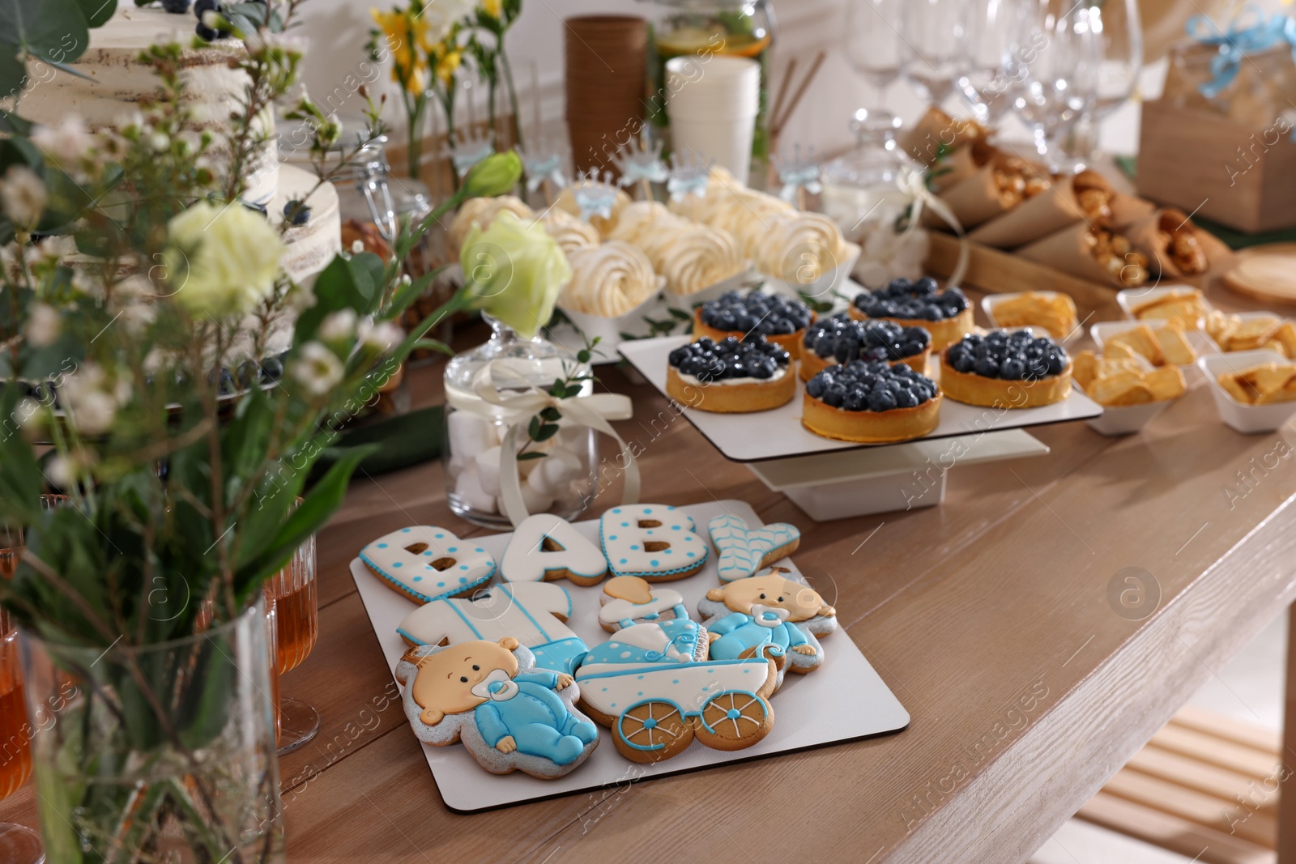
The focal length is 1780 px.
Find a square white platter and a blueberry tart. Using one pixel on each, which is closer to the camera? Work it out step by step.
Square white platter: at (795, 702), depth ≈ 109.9 cm
Blueberry tart: at (871, 403), depth ≈ 126.5 cm
Depths: 109.9 < 126.5
Answer: square white platter
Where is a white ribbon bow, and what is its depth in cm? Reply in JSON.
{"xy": [535, 404], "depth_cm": 126.7}
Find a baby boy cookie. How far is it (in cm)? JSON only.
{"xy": [496, 706], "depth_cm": 104.8}
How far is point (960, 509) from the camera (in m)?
1.34
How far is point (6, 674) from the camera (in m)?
0.98
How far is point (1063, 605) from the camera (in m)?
1.22
